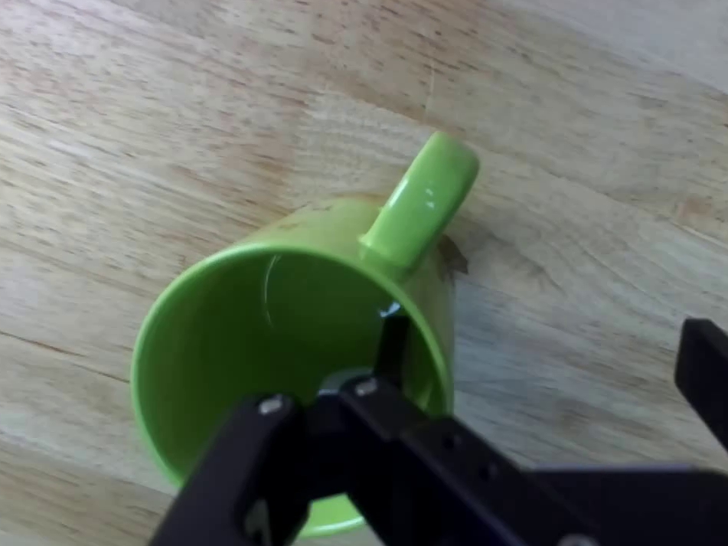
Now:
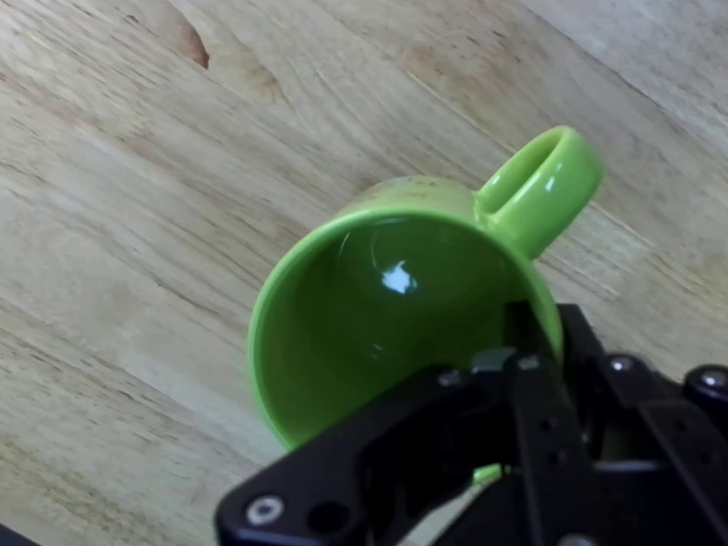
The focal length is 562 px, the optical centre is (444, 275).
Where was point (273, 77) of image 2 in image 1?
[538, 266]
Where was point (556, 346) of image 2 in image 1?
on the gripper
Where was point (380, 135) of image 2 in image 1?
[662, 298]
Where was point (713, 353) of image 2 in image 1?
out of view
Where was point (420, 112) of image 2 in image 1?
[704, 264]
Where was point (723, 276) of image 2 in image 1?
out of view
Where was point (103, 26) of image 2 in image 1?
hidden
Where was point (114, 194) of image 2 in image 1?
hidden
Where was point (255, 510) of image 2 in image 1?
on the gripper
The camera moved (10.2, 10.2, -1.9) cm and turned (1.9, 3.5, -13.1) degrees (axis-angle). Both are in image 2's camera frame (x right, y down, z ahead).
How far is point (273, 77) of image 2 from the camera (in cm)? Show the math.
In image 1: (538, 266)
Lens distortion: small
With the camera's turn undone = (538, 266) rotated by (-1.9, -3.5, 13.1) degrees = (501, 302)
Shift in x = 501 - 273 = 228 px
Pixels from centre = 501 - 444 = 57 px
Depth = (focal length * move right - pixels from centre * move ahead) / shift = (562 * 10.2 - 57 * (-1.9)) / 228 = (5732.4 - (-108.3)) / 228 = 5840.7 / 228 = 25.6 cm
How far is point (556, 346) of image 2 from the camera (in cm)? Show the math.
In image 1: it moves with the camera, so can't triangulate
Depth by eye ~ 15.0 cm
